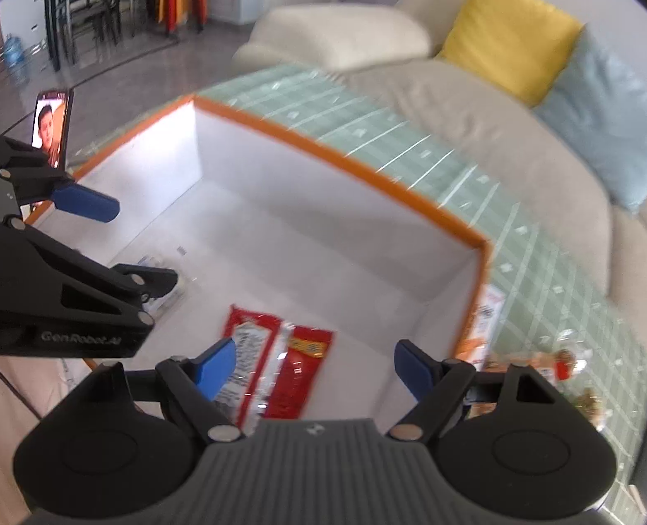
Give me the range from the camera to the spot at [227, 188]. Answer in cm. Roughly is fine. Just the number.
33
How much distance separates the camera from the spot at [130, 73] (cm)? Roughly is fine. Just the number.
131
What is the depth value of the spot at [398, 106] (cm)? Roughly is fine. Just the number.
53
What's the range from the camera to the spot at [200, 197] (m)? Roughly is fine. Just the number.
0.32
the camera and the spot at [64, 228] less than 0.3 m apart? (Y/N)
Y
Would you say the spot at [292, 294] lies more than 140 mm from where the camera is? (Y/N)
Y
